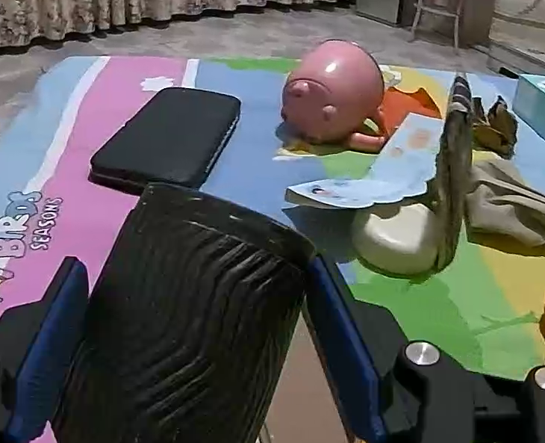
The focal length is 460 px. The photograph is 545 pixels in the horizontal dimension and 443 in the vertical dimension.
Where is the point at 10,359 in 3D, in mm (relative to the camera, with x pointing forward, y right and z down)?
(71, -45, 27)

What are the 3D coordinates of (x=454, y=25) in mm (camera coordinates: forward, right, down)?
(2421, 1126, -1104)

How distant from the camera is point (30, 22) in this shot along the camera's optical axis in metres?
1.83

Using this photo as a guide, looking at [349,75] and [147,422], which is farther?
[349,75]

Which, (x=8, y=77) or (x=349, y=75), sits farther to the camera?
(x=8, y=77)

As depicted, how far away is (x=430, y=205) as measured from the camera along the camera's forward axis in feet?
0.94

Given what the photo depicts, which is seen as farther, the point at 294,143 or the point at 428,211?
the point at 294,143

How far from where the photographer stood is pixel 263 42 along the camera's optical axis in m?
2.19

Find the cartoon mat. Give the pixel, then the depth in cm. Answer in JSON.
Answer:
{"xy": [16, 199], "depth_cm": 27.4}

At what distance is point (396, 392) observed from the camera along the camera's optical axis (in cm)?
7.7

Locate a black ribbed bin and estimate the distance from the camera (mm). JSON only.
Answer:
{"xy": [188, 341], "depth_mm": 101}

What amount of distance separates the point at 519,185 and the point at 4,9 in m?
2.21

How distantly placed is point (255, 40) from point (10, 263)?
215.7 centimetres

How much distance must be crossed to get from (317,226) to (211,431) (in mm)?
199

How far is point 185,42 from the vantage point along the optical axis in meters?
2.10

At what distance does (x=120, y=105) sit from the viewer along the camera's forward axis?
38.6 cm

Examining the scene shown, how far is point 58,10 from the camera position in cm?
188.3

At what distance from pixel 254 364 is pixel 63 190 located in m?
0.23

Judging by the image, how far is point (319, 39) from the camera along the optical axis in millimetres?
2282
